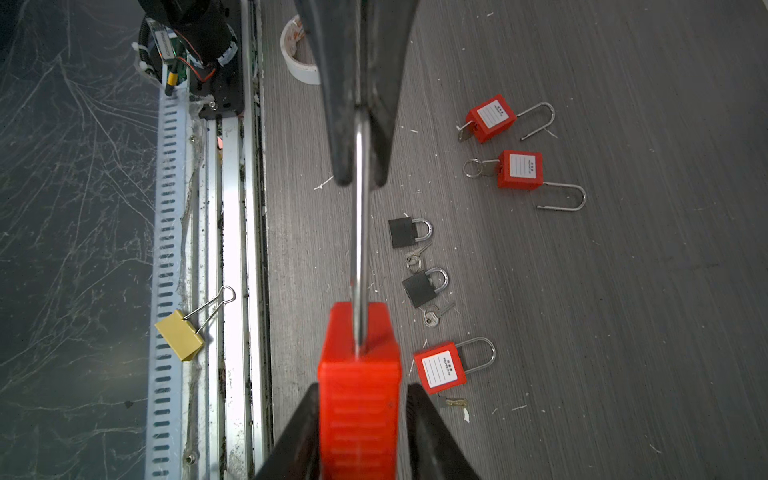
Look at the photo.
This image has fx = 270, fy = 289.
**Question:** If the camera fired its flash, would the red padlock at (359,374) catch less of that light than the brass key at (455,402)?
**Answer:** no

**Question:** With only the camera's flash lighting them and equally reflective surfaces, which should I tell someone will look brighter, the red padlock at (359,374) or the brass key at (455,402)?
**Answer:** the red padlock

**Question:** Nudging the brass key at (455,402) sideways with fingers on its left side in the camera's view: toward the gripper or away from the gripper?
**Answer:** away from the gripper

